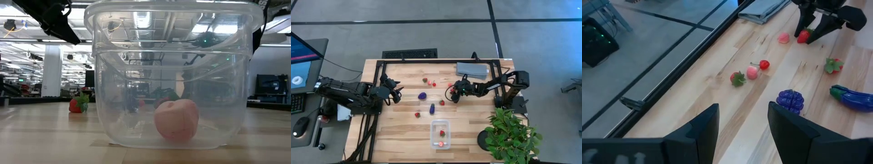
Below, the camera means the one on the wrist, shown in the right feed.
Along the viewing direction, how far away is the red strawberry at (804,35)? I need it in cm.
39.0 centimetres
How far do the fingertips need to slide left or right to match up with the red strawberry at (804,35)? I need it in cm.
Right by 18.9 centimetres
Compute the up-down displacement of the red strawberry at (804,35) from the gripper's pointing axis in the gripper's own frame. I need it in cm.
Up by 4.3 centimetres
